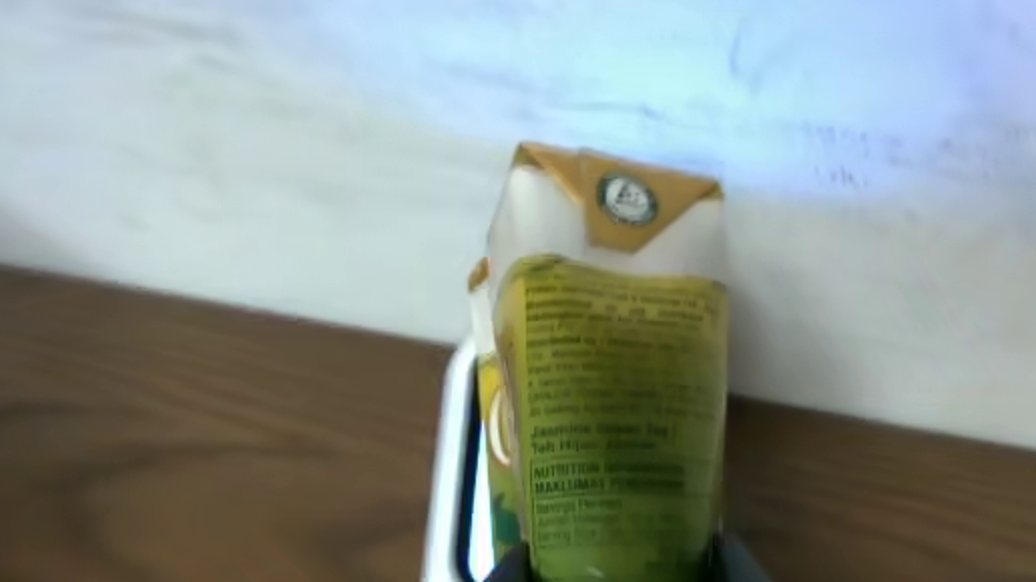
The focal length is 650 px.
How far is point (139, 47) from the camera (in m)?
0.216
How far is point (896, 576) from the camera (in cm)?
27.1
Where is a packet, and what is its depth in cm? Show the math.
Position in the image: (629, 434)
Endpoints: (512, 433), (721, 433)
Apparent size = 721 - 512 = 209 px
Real size ≈ 2.8 cm
Distance from the camera = focal length × real size / apparent size = 650 × 2.8 / 209 = 8.7 cm
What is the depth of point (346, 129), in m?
0.230
